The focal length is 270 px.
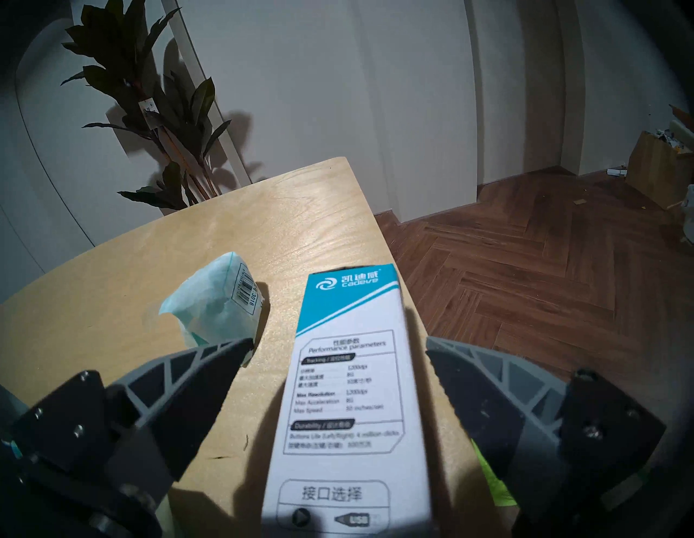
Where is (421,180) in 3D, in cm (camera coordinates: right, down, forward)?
(45.5, -48.6, 144.8)

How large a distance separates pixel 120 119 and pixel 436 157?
1617 mm

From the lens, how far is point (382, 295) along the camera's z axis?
0.367 feet

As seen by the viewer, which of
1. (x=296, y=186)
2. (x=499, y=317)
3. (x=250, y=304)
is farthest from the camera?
(x=499, y=317)

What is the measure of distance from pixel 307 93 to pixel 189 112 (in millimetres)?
590

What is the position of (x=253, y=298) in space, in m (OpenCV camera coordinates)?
(-0.059, 0.021, 0.176)

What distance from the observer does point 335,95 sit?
1.310 meters

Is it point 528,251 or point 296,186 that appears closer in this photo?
point 296,186

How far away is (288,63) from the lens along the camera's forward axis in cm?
119.6

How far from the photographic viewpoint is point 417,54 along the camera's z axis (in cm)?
107.2

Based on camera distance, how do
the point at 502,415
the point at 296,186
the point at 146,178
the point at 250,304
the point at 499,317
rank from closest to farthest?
the point at 502,415, the point at 250,304, the point at 296,186, the point at 499,317, the point at 146,178

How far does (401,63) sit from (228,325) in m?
1.393

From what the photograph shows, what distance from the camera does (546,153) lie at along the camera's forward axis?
159.0cm

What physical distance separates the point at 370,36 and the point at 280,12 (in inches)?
18.27

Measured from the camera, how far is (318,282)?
12.8cm

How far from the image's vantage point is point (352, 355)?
0.304 feet

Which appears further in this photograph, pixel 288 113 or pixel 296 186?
pixel 288 113

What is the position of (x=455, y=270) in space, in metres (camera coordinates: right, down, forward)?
(0.524, 0.013, 1.178)

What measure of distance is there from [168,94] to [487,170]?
6.049ft

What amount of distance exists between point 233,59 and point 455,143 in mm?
1217

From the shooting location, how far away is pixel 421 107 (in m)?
1.219

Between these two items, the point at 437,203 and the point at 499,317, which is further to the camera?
the point at 437,203

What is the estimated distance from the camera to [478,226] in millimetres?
1368
